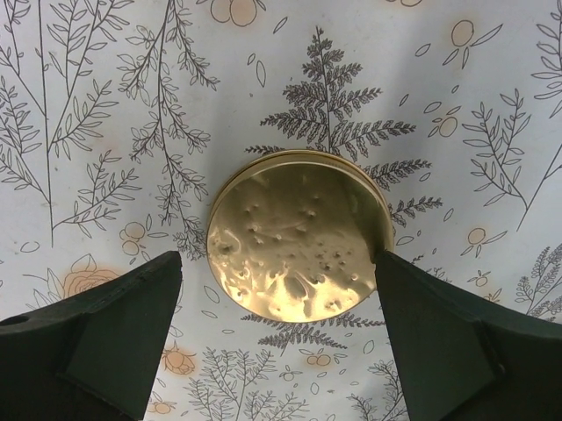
lateral correction for the round dented gold lid:
right 1.0 centimeters
the round dented gold lid forward distance from tips along the gripper's axis:
0.5 centimeters
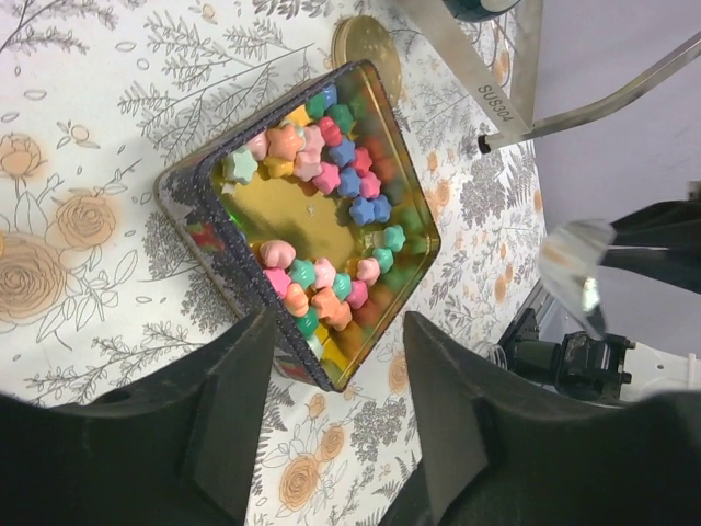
lateral correction for the shiny metal scoop:
right 14.1 centimeters
the shiny metal scoop forward distance from tips along the gripper's axis:
9.2 centimeters
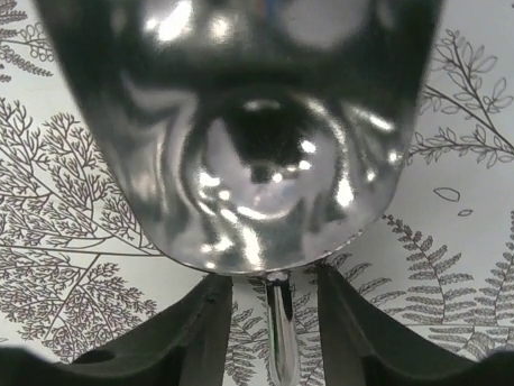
lateral correction for the shiny metal scoop:
left 0.7 centimeters
the shiny metal scoop forward distance from tips along the gripper's axis:
1.3 centimeters
